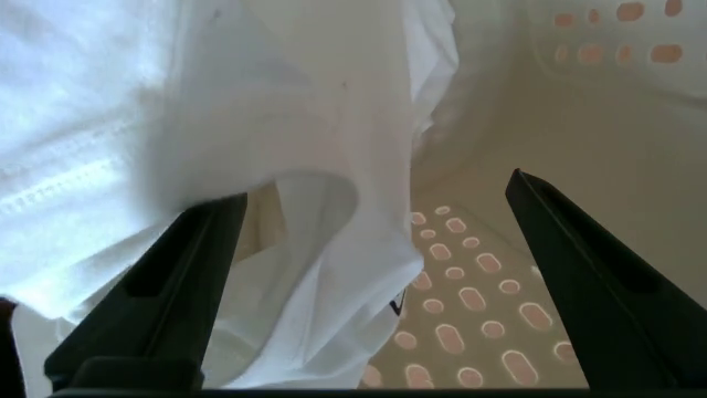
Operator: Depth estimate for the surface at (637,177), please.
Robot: Approximately 28.6 cm
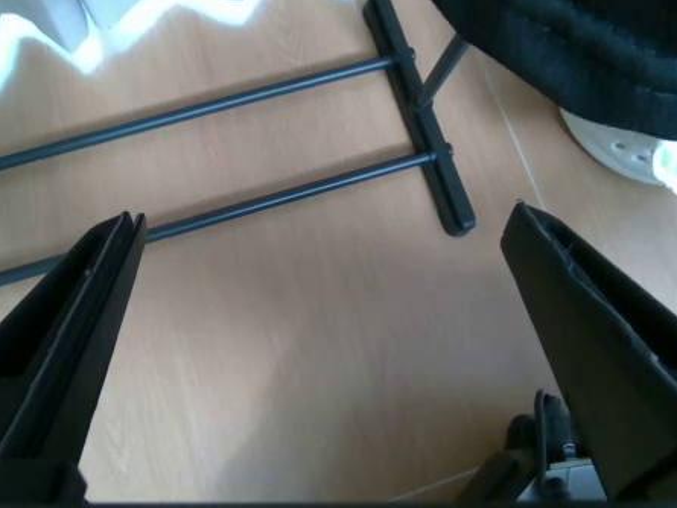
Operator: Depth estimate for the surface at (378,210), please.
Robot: Approximately 76.9 cm
